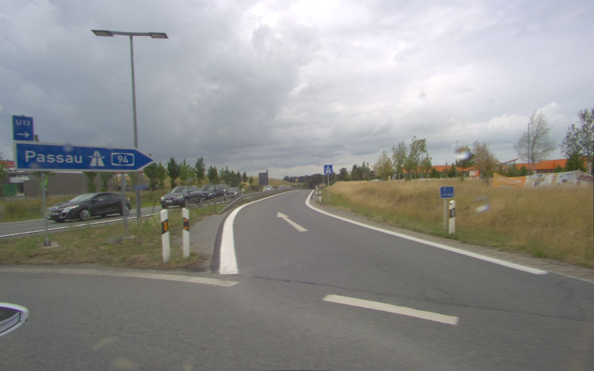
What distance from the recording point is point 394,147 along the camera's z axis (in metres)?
44.6

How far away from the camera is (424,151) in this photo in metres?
35.0

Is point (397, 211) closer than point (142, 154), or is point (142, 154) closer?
point (142, 154)

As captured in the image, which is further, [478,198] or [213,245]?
[478,198]

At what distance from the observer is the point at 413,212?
1554 centimetres

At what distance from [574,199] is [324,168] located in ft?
62.6

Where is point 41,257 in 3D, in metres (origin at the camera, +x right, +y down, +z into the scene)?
(-5.94, 1.48, 7.04)

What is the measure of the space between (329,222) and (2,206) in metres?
27.6

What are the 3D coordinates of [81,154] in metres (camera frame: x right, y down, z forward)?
(-6.33, -1.03, 8.92)

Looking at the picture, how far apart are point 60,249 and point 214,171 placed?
63281 millimetres

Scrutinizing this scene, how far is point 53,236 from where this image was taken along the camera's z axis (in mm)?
9864

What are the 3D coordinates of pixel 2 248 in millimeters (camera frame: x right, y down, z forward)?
(-7824, 1451, 8066)

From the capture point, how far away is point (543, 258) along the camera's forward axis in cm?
610

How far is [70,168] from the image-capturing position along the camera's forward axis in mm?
8766

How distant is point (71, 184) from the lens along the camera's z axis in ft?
187

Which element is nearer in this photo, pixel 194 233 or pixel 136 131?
pixel 194 233

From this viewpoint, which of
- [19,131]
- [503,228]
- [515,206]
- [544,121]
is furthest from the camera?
[544,121]

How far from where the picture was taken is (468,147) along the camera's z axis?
38570 mm

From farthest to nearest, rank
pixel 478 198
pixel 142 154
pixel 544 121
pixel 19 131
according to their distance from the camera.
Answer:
pixel 544 121 > pixel 478 198 > pixel 142 154 > pixel 19 131

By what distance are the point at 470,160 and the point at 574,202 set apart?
30.7 meters

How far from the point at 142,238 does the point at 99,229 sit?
10.4ft

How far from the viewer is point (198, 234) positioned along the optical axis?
31.5ft

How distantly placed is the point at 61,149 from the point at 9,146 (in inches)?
41.9
